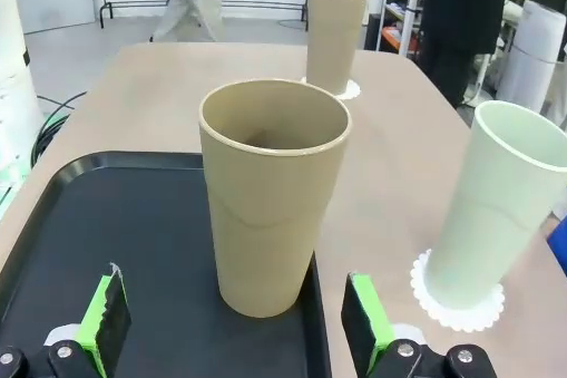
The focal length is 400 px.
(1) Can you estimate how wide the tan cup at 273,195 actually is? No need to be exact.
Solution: around 7 centimetres
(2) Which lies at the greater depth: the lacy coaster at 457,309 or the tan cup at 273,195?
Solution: the lacy coaster
